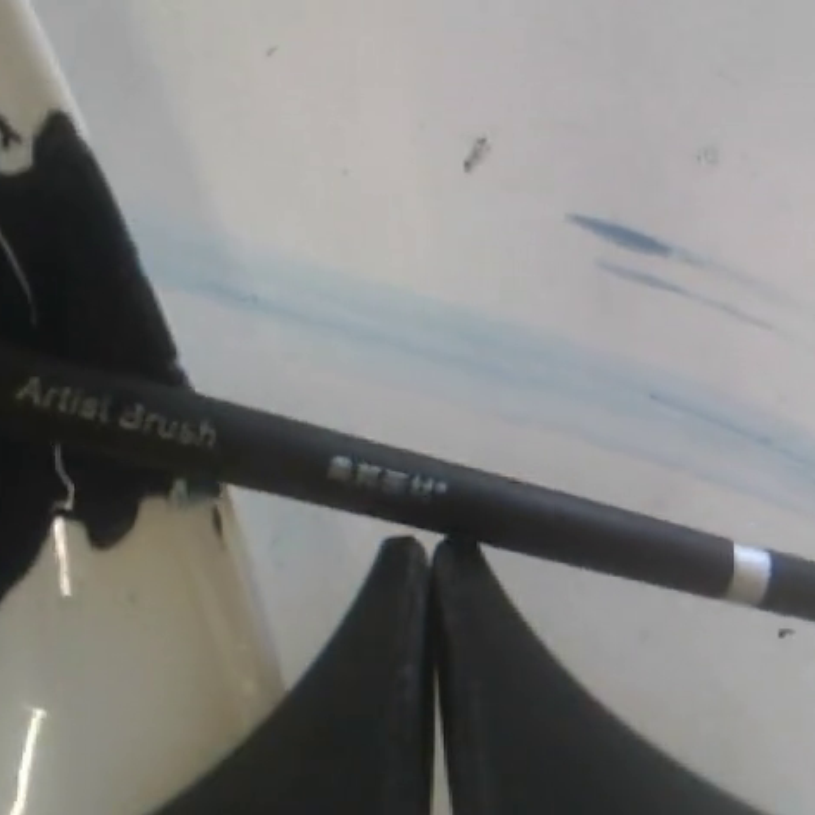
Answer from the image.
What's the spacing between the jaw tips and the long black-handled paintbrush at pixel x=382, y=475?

I'd put it at 2.4 cm.

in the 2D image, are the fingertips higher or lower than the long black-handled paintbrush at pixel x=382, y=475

In the 2D image, the fingertips appear lower than the long black-handled paintbrush at pixel x=382, y=475.

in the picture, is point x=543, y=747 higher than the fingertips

No.

